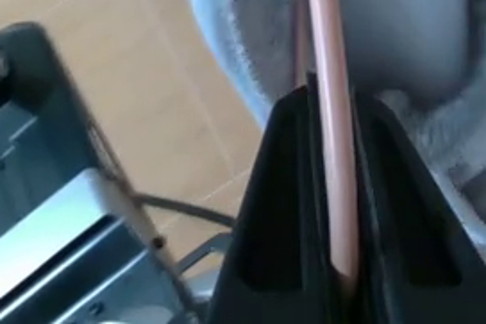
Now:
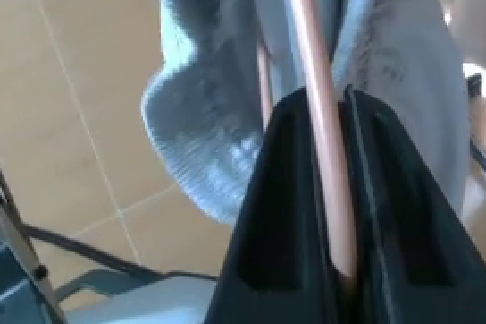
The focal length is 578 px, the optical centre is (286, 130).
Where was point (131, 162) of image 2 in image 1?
[242, 125]
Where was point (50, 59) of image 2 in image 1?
[155, 38]
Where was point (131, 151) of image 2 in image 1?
[241, 115]
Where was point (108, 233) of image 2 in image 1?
[230, 197]
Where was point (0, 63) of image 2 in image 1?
[112, 48]
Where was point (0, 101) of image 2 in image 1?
[117, 84]
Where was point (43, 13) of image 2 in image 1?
out of view
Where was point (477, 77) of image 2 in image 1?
out of view
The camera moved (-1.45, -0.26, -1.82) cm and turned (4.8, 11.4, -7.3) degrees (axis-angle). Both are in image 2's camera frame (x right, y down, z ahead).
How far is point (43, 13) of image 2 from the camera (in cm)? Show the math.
Match in image 1: out of view, so can't triangulate
Depth ≈ 152.3 cm
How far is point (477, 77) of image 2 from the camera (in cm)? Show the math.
Match in image 1: out of view, so can't triangulate
Depth ≈ 118.5 cm
